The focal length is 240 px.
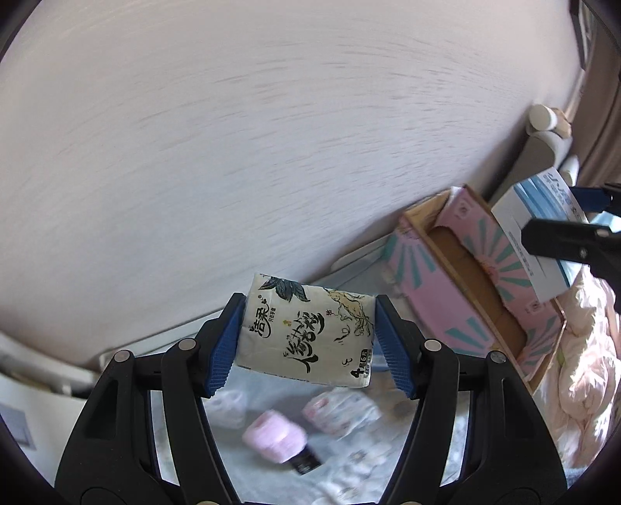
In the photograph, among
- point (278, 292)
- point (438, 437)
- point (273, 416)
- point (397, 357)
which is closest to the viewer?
point (438, 437)

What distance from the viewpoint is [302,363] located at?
0.095 metres

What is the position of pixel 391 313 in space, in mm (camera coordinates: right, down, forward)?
(36, 25, 95)

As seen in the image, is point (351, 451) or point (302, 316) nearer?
point (302, 316)

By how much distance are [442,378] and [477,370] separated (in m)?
0.020

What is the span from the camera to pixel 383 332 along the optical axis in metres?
0.095

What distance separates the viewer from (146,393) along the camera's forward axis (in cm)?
6.1

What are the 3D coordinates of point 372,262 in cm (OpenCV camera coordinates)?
(10.5, 1.2, 37.7)

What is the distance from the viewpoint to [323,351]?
0.320 ft

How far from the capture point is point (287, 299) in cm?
10.9

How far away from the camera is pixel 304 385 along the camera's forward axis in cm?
29.7

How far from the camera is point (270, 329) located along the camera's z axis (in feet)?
0.334

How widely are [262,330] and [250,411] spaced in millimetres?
260

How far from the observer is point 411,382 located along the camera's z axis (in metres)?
0.062

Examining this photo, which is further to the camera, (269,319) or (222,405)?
(222,405)

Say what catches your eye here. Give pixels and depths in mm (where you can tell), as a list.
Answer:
- soft white ink-print tissue pack (307, 334): 101 mm
- pink carton (466, 288)

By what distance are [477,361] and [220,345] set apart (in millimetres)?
95

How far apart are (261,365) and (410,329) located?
0.209 feet
